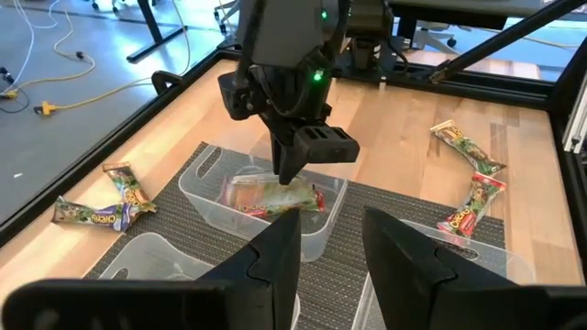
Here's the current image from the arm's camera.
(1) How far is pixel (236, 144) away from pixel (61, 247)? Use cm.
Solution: 29.7
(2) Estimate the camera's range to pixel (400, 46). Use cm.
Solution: 68.4
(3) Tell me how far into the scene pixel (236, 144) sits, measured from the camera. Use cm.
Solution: 53.8
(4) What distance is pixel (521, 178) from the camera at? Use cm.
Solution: 44.6
